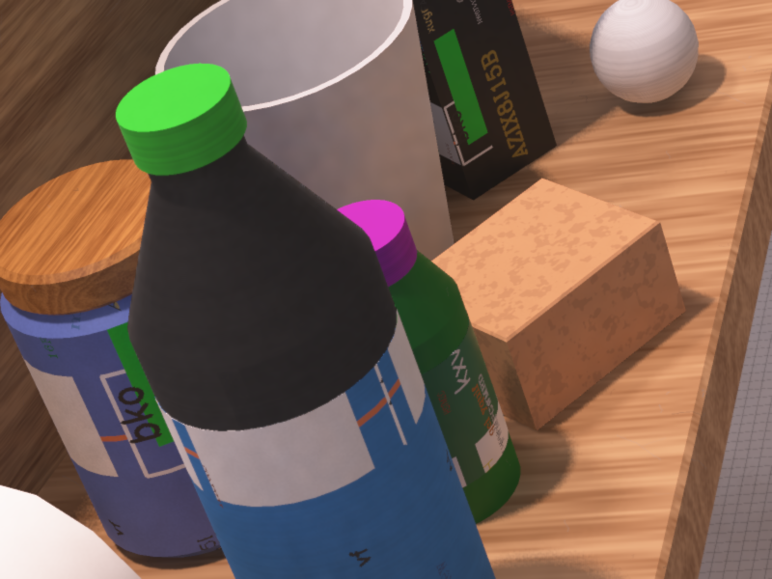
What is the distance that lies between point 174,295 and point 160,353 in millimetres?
17

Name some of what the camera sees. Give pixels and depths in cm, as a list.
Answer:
- ball (644,49): 92.2 cm
- box (561,294): 80.0 cm

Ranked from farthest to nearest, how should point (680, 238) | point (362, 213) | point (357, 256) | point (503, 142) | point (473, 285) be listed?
point (503, 142)
point (680, 238)
point (473, 285)
point (362, 213)
point (357, 256)

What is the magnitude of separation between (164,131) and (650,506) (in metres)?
0.22

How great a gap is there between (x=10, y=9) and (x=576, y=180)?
0.21m

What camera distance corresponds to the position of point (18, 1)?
0.85 meters

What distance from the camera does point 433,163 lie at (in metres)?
0.88

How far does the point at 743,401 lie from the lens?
91.28 inches

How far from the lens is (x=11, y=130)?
84.7cm

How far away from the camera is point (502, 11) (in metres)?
0.91

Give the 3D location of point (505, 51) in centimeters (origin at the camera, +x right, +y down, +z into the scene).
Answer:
(4.3, -8.5, 91.5)

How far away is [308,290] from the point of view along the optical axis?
640 mm

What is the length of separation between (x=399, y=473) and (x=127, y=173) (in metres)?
0.16

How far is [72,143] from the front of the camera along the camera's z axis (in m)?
0.88

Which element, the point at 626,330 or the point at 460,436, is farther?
the point at 626,330

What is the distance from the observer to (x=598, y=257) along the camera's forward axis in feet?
2.66

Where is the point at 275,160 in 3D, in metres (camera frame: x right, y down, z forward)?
(-0.036, -0.042, 0.841)

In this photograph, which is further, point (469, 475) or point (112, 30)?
point (112, 30)
